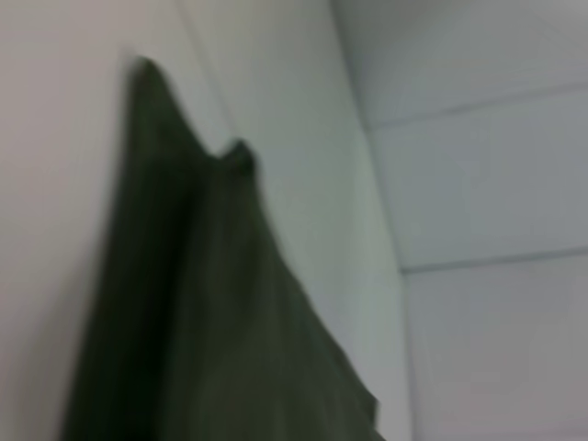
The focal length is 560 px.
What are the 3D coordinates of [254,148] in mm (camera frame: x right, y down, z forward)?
(-23, -54, 399)

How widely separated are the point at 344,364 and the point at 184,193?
1.083ft

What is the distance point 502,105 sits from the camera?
977 mm

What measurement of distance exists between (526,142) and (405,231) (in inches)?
11.53

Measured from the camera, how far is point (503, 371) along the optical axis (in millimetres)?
1050

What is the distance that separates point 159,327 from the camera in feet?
0.72

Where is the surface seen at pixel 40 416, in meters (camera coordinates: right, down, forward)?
(-0.073, 0.057, 0.168)

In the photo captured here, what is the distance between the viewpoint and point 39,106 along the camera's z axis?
19.1 centimetres

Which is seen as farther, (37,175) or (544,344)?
(544,344)

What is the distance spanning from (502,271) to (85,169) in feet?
3.71

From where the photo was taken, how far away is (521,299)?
3.747ft

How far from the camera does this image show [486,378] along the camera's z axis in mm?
1053

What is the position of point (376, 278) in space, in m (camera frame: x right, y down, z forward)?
(0.130, 0.081, 0.825)

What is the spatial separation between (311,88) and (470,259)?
0.74 metres

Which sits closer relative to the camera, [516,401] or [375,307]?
[375,307]

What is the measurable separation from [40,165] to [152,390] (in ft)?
0.30

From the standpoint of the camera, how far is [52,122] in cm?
19.6

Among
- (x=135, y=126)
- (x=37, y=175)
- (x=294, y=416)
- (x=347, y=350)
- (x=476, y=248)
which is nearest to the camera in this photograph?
(x=37, y=175)

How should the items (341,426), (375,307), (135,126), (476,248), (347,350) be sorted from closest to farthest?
(135,126) → (341,426) → (347,350) → (375,307) → (476,248)

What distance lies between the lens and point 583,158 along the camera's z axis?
1.03 metres

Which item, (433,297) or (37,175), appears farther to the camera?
(433,297)

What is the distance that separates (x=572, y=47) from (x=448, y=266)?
0.51m

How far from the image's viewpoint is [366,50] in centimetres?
93.0
